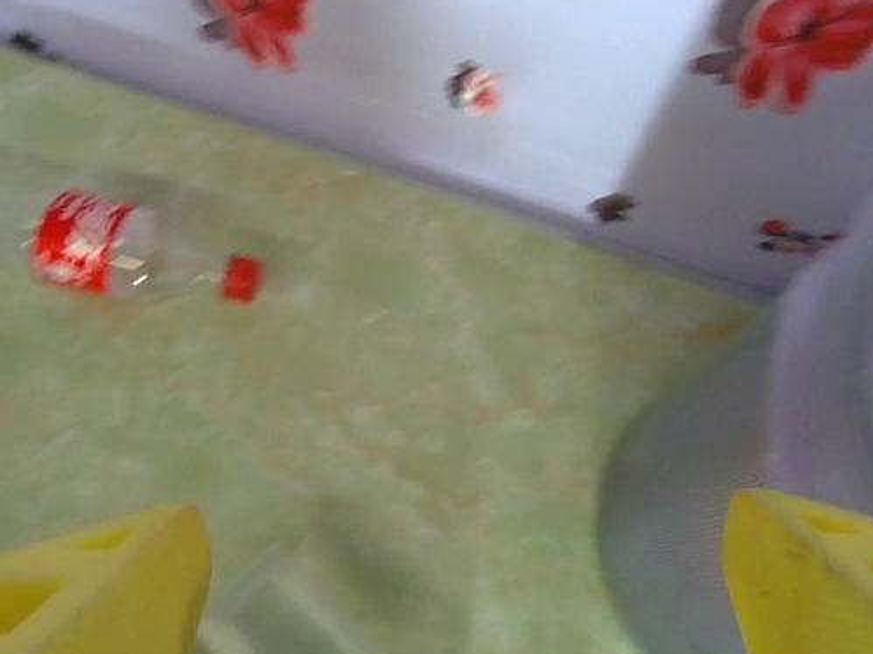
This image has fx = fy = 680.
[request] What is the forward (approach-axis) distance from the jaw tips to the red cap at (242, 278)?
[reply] The axial distance from the jaws to the red cap at (242, 278) is 0.316 meters.
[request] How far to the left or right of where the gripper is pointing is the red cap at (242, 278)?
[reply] To be in line with the red cap at (242, 278), the fingertips should slide 0.135 meters left.
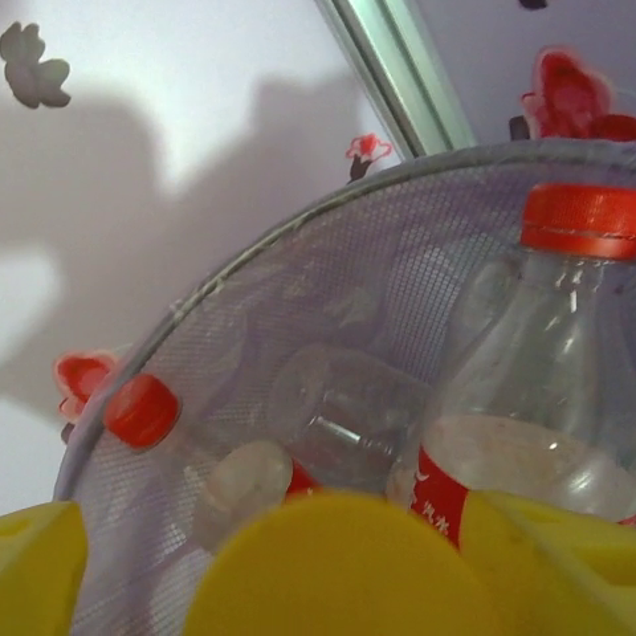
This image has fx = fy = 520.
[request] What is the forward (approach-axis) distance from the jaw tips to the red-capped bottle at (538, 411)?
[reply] The axial distance from the jaws to the red-capped bottle at (538, 411) is 0.049 meters.
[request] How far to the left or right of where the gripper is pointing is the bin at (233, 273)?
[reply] To be in line with the bin at (233, 273), the fingertips should slide 0.018 meters left.
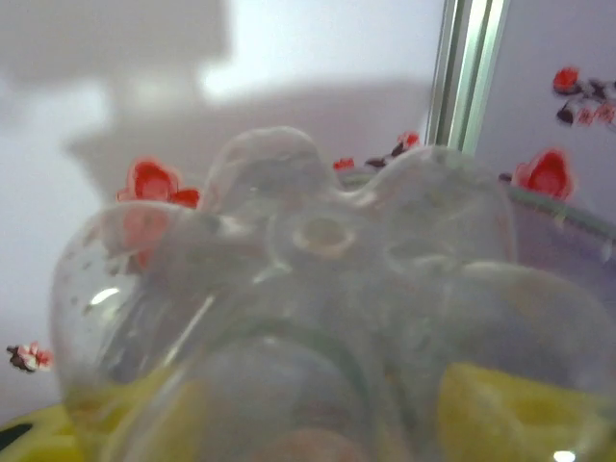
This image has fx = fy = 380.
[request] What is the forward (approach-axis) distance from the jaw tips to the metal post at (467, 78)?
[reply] The axial distance from the jaws to the metal post at (467, 78) is 0.279 meters.
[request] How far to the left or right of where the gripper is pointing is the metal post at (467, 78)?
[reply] To be in line with the metal post at (467, 78), the fingertips should slide 0.134 meters right.
